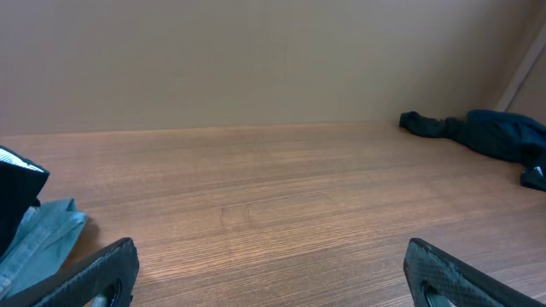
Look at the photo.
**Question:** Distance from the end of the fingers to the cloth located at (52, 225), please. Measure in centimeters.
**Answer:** ~29.0 centimeters

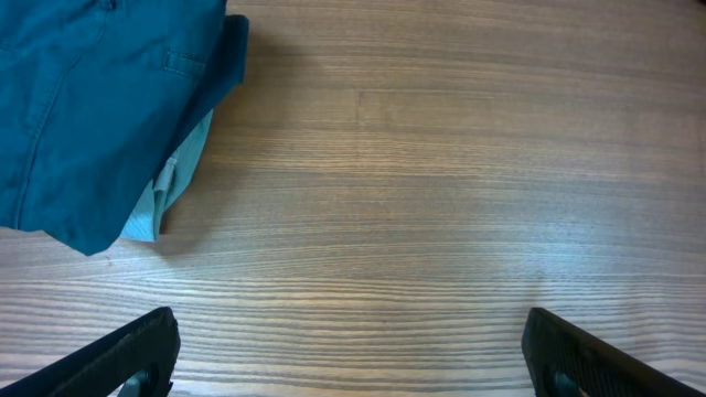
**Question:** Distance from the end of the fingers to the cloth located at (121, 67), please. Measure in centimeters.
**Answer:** ~24.7 centimeters

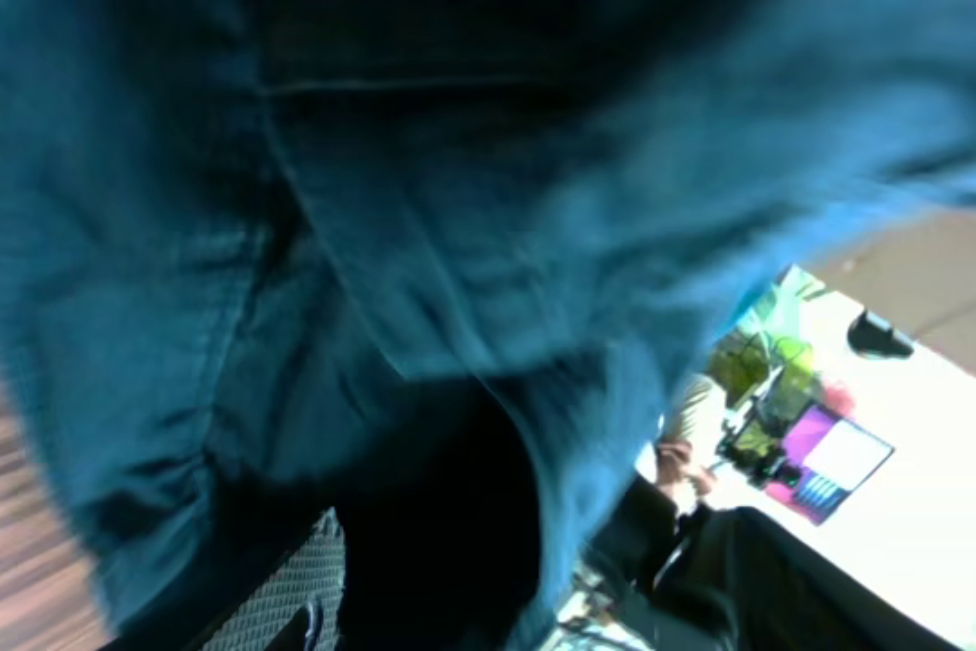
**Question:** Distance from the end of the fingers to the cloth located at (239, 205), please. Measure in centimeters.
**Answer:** ~7.7 centimeters

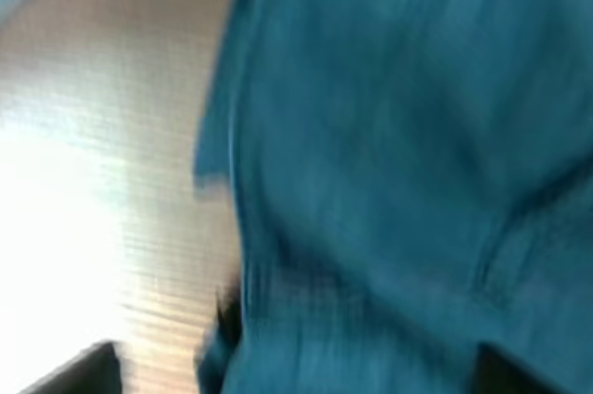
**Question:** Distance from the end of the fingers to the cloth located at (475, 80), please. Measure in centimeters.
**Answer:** ~12.9 centimeters

